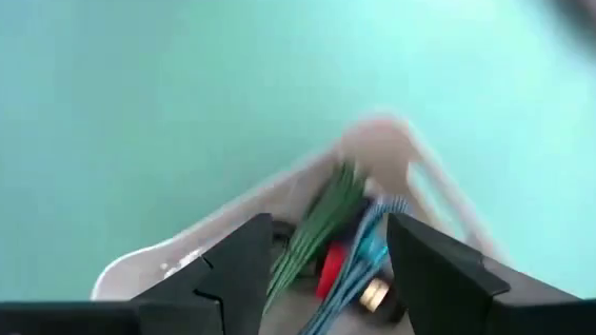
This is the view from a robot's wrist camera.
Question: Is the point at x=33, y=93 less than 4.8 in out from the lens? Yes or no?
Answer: No.

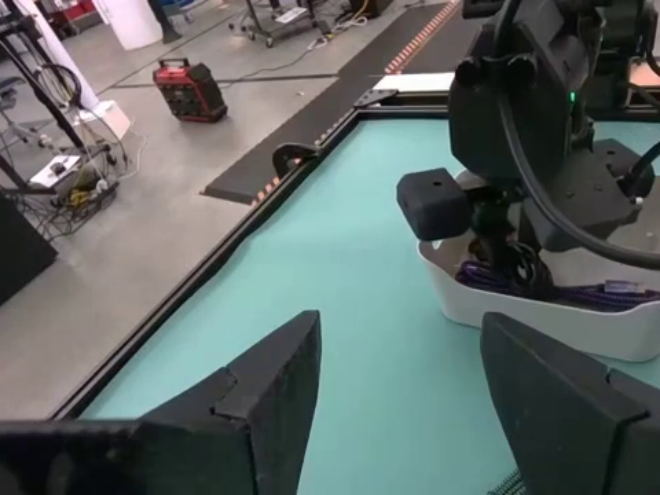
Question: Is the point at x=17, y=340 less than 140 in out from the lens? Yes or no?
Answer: Yes.

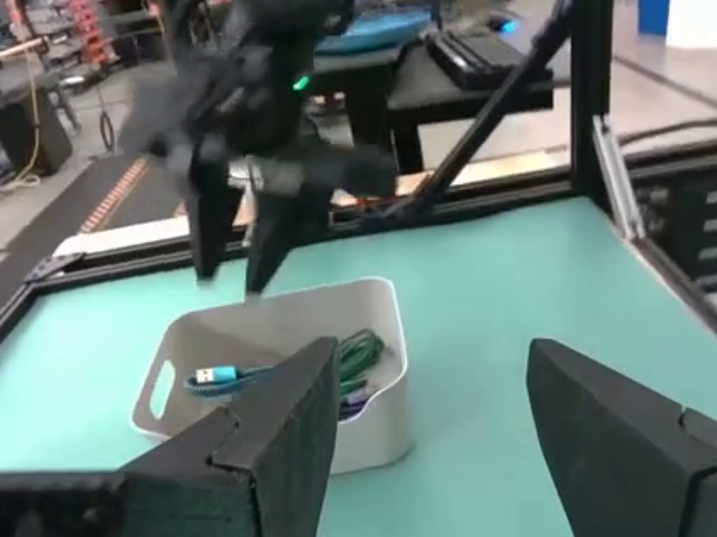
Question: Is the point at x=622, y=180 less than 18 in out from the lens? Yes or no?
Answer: No.

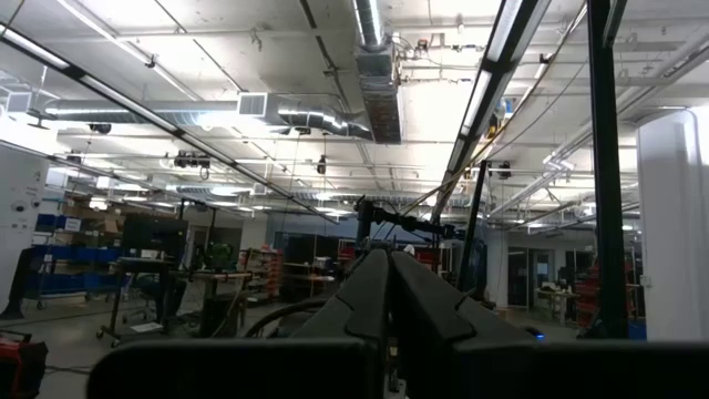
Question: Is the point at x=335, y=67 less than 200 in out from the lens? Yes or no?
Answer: Yes.

